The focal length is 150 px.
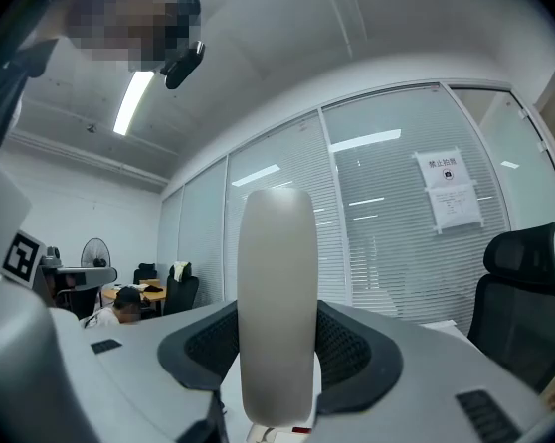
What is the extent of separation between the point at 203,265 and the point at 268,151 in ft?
4.45

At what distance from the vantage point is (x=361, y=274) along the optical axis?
2.426ft

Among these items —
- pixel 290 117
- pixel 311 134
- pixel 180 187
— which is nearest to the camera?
pixel 311 134

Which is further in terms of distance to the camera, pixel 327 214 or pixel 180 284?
pixel 180 284

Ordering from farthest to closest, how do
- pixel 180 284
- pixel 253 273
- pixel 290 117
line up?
1. pixel 180 284
2. pixel 290 117
3. pixel 253 273

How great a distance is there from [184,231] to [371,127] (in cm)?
232.7

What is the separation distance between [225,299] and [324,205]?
119.1 cm

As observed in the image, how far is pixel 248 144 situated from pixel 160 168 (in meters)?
2.60

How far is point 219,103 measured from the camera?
200.5cm

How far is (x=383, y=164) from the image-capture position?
0.78 metres

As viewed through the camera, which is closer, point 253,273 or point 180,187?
point 253,273

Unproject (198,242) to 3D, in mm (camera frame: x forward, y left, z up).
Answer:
(1645, 930, -245)

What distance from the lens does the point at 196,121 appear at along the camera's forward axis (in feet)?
7.46

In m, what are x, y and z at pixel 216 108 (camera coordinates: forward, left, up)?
(2.086, 1.008, 1.874)

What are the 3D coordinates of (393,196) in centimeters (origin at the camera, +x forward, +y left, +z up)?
(72.1, -65.1, 15.0)

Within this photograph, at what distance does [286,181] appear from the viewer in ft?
3.69

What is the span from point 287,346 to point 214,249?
5.039 feet

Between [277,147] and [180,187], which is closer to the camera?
[277,147]

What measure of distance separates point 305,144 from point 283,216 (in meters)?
1.19

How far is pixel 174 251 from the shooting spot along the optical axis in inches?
78.27

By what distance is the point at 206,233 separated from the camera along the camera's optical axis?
1.58m

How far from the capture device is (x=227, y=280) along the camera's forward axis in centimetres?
127.9

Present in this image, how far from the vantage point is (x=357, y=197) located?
32.73 inches
